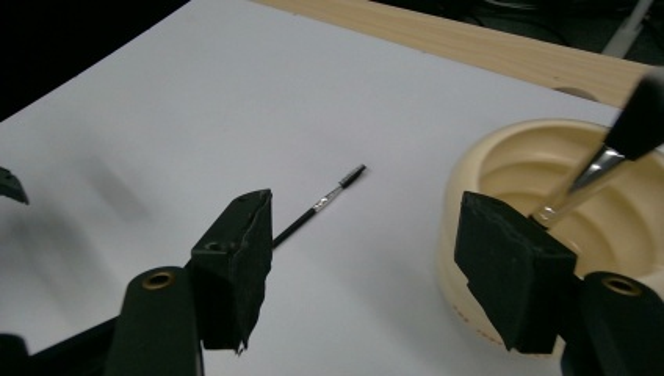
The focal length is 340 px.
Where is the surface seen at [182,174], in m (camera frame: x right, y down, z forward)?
(-0.145, -0.013, 0.332)

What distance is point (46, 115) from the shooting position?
1.455 feet

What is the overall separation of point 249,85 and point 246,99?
0.077 feet

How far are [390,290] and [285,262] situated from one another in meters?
0.08

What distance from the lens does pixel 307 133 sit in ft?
1.08

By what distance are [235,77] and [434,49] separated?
0.24 m

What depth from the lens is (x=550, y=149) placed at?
7.02 inches

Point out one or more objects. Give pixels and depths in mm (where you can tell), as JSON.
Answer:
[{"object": "loose brush", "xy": [317, 206], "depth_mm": 278}, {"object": "bowl", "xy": [547, 188]}, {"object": "leaning brush", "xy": [594, 168], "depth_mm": 152}]

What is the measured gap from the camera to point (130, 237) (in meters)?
0.30

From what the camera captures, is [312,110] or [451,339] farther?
[312,110]

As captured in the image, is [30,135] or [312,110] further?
[30,135]

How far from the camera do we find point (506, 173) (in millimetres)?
191

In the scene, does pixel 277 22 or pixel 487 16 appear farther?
pixel 487 16

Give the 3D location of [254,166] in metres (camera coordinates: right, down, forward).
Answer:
(-0.072, -0.019, 0.318)

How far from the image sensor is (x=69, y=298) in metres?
0.28

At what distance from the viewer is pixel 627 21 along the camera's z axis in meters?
1.19

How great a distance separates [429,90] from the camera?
1.082 feet

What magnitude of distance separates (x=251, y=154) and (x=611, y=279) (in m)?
0.30
